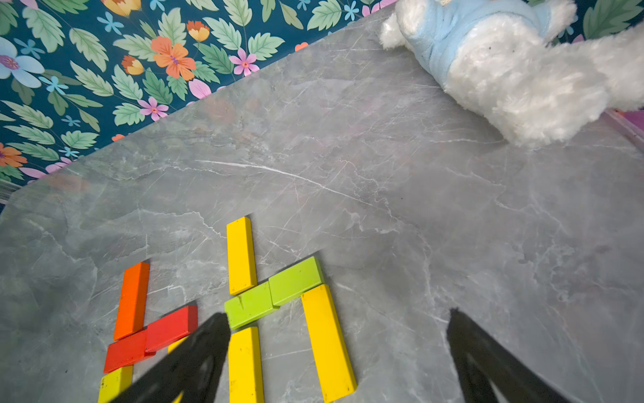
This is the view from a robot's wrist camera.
> How big a vertical shift, in the tool frame, aims the gripper at the white plush bear near (540, 88)?
Up: 7.9 centimeters
> What lateral offset do the fingertips have to make up to be aligned with the light blue shirt near (450, 20)?
Right: 12.5 centimeters
> Report the distance the white plush bear near (540, 88) lies ahead of the fingertips along the gripper's heading.
Approximately 13.1 centimeters
> Relative to my gripper, is the orange bar near (137, 274) on the left or the right?
Left
> How far does the green bar near (300, 277) sit from the gripper fingertips?
Approximately 16.6 centimeters
> side-to-side offset of the white plush bear near (540, 88) from fingertips
Right: 16.1 centimeters
